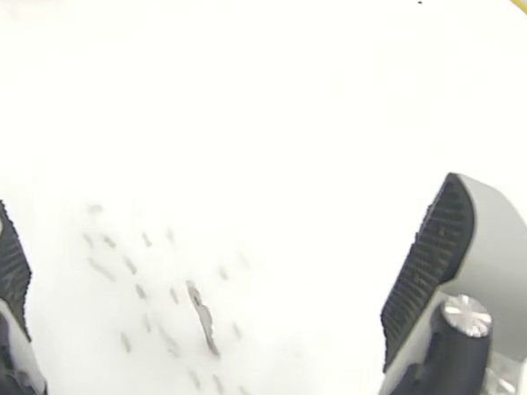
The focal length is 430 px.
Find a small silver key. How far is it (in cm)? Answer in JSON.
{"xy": [204, 320], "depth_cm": 20.0}
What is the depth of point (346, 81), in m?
0.296
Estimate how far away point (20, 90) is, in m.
0.254
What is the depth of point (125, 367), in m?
0.186
